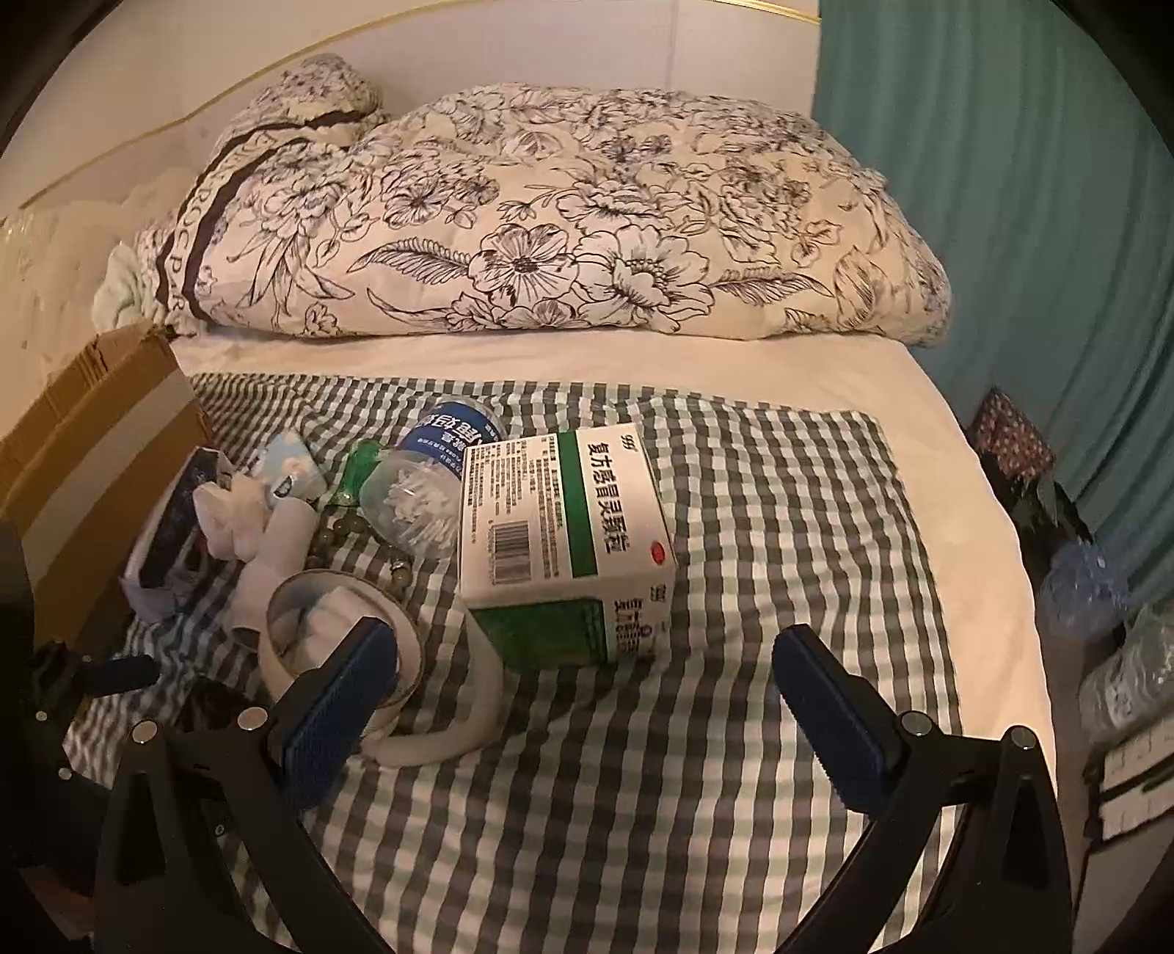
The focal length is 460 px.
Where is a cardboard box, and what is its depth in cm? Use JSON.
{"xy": [569, 568], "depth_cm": 15.4}
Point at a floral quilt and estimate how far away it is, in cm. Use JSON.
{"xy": [503, 207], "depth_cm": 38.3}
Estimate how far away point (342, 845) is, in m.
0.14
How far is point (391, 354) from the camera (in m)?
0.42
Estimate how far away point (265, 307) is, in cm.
39.8
